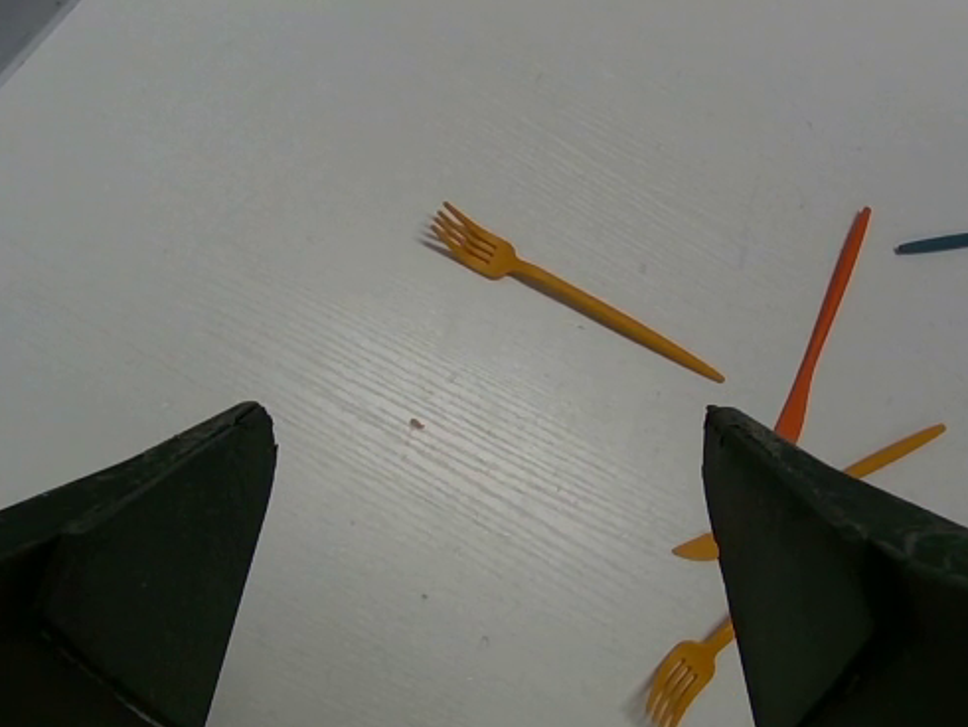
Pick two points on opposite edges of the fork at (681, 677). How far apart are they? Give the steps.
Physical span ~ 5.0 cm
Endpoints: (652, 720), (711, 634)
Apparent span = sqrt((711 - 652)**2 + (720 - 634)**2) = 104 px
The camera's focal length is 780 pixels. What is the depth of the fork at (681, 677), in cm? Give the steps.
Depth = focal length * physical span / apparent span = 780 * 5.0 / 104 = 37.5 cm
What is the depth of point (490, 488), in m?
0.375
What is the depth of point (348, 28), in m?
0.423
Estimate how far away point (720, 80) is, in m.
0.480
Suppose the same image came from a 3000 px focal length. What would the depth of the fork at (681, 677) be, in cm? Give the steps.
Depth = focal length * physical span / apparent span = 3000 * 5.0 / 104 = 144.2 cm
